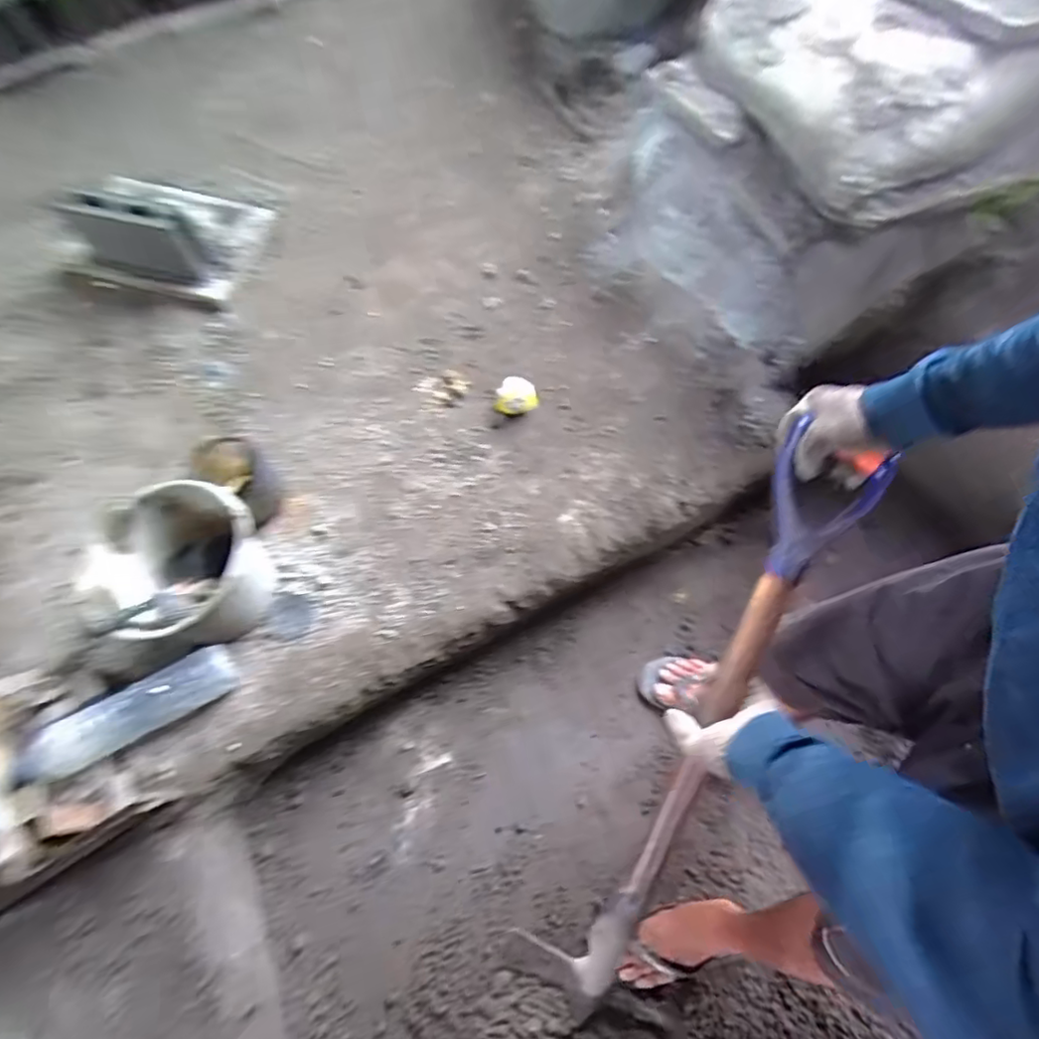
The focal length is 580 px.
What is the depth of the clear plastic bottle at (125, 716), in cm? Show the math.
Edges: (13, 775), (235, 664)
Actual span ≈ 39.3 cm
Apparent span = sqrt((235 - 13)^2 + (775 - 664)^2) = 248 px
Depth = focal length * actual span / apparent span = 580 * 39.3 / 248 = 91.9 cm
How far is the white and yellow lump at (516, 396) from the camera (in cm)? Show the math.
Edges: (493, 400), (539, 400)
Actual span ≈ 9.5 cm
Apparent span = 539 - 493 = 46 px
Depth = focal length * actual span / apparent span = 580 * 9.5 / 46 = 119.8 cm
